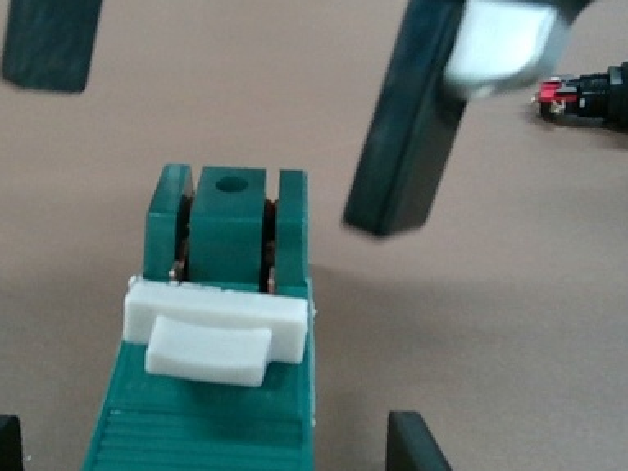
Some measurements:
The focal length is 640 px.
distance from camera to the switch at (204, 442)? (Unit: millimetres)

120

What's the z-distance of the white lever at (210, 335) from the camera? (Unit: millimetres)

126

How long is the white lever at (210, 335) physically? (Unit: millimetres)

37

Next, the distance between the switch at (204, 442) and the white lever at (210, 335). (Unit: millimetres)

20

